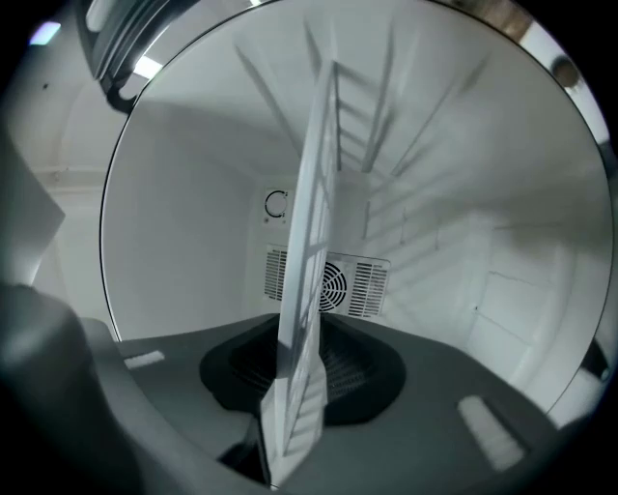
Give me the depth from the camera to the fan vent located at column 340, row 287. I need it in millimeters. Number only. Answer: 213
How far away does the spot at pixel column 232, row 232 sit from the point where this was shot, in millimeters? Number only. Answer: 212
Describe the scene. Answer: A wide-angle view looks into a pale, box-like compartment with a round grille and slotted vents at the back. A slatted panel stands upright in the middle, between the dark parts of a gripper. Shadows of the slats fall across the walls.
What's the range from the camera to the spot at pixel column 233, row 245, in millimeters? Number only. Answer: 217
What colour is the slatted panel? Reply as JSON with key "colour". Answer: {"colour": "white"}
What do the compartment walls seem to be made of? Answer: They seem to be made of smooth, hard plastic.
